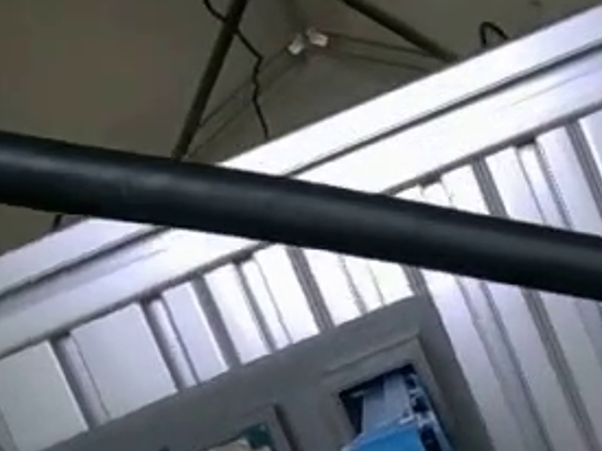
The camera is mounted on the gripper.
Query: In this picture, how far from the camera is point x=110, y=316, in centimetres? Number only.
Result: 35.1
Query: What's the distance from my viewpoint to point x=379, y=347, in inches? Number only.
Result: 12.8
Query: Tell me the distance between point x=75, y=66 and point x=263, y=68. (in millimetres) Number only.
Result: 275
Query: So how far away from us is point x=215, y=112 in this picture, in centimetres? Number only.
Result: 116.2
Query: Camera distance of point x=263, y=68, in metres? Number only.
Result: 1.162
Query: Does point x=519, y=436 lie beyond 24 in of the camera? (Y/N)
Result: N
